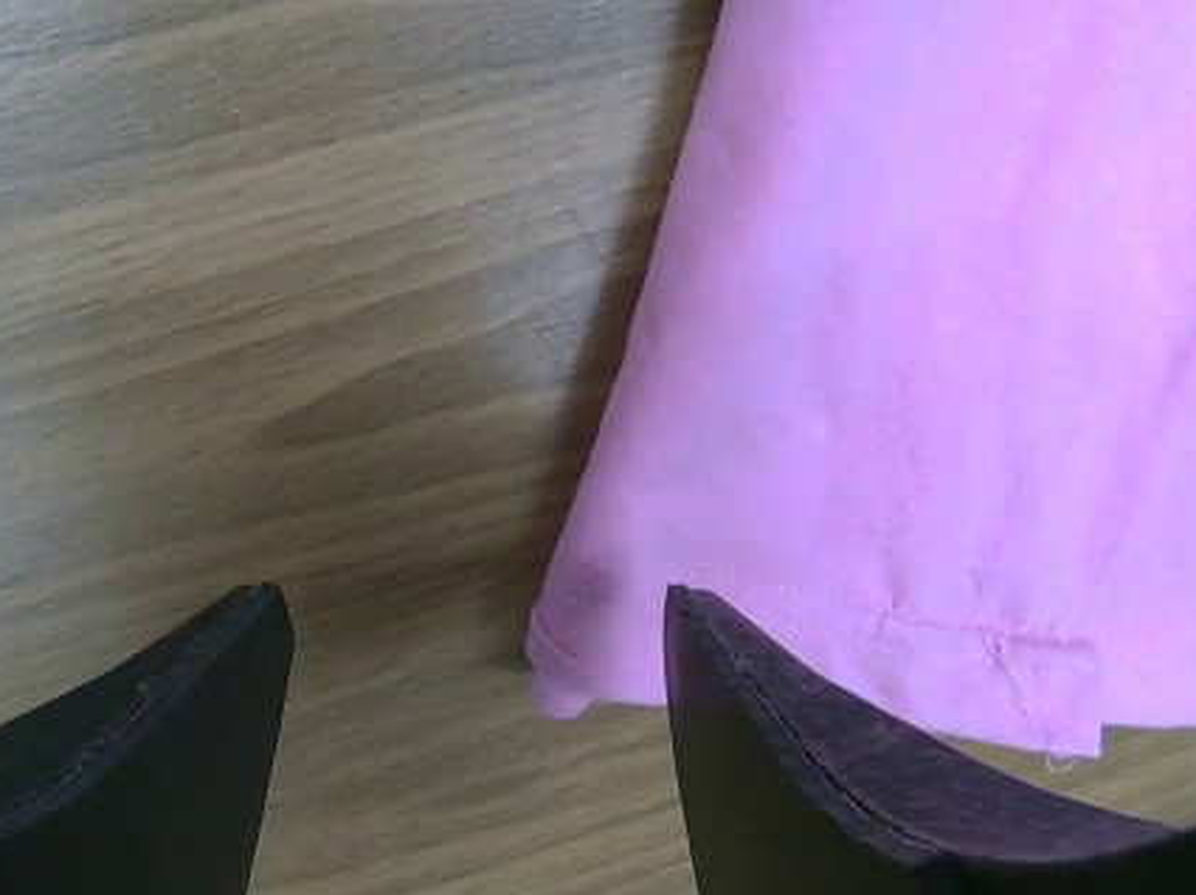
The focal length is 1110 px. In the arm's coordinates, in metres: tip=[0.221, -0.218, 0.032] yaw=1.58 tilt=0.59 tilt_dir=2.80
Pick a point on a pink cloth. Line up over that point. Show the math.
Pink cloth: at (1011, 389)
Where the gripper would land: (448, 551)
Offset right in the picture ≈ 0.090 m
Offset up in the picture ≈ 0.020 m
Picture right, in the arm's axes = (cos(yaw), sin(yaw)) = (cos(1.58), sin(1.58)) = (-0.009, 1.000)
Picture up, in the arm's axes = (-sin(yaw), cos(yaw)) = (-1.000, -0.009)
Move = offset right · picture right + offset up · picture up = 0.090 · (-0.009, 1.000) + 0.020 · (-1.000, -0.009) = (-0.021, 0.090) m
Goal = tip + move = (0.221, -0.218) + (-0.021, 0.090) = (0.200, -0.128) m
Length of the move = √((-0.021)² + 0.090²) = 0.092 m
Lined up to begin with (within 0.02 m)? 0.092 ≥ 0.02, so no
